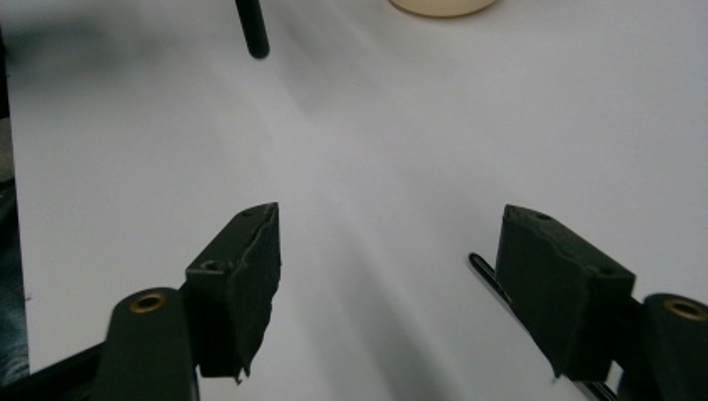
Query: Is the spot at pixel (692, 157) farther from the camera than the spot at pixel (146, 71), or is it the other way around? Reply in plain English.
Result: Measured from the camera, the farther of the spot at pixel (692, 157) and the spot at pixel (146, 71) is the spot at pixel (146, 71).
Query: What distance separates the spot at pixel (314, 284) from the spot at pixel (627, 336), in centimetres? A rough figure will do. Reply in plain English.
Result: A string stretched from the spot at pixel (314, 284) to the spot at pixel (627, 336) would measure 12 cm.
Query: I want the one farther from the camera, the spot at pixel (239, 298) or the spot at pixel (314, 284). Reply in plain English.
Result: Ranking the spot at pixel (239, 298) and the spot at pixel (314, 284) by depth, the farther comes out as the spot at pixel (314, 284).
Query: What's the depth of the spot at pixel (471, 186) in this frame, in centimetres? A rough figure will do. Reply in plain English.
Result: The z-distance from the camera to the spot at pixel (471, 186) is 19 cm.
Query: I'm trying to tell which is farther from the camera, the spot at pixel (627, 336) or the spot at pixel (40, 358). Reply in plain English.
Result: Of the two, the spot at pixel (627, 336) and the spot at pixel (40, 358), the farther is the spot at pixel (40, 358).
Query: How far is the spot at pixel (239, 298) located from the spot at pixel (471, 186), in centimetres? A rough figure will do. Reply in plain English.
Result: Measured point to point, the spot at pixel (239, 298) and the spot at pixel (471, 186) are 15 cm apart.
